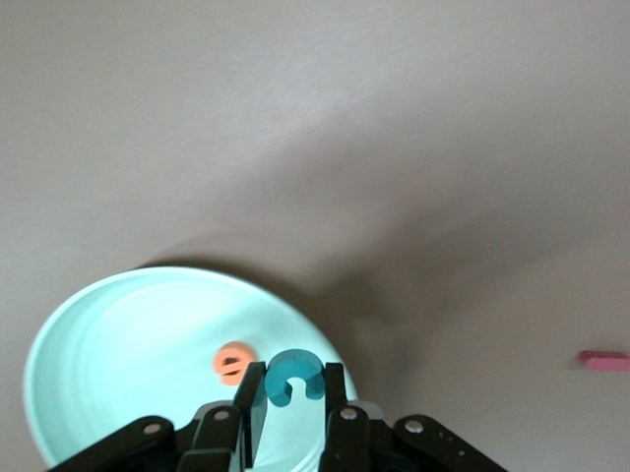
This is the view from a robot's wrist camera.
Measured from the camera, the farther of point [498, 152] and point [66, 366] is point [66, 366].
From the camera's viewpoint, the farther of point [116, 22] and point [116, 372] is point [116, 372].
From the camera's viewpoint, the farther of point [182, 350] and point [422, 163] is point [182, 350].
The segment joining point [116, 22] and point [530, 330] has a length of two hundred eighty-two millimetres.
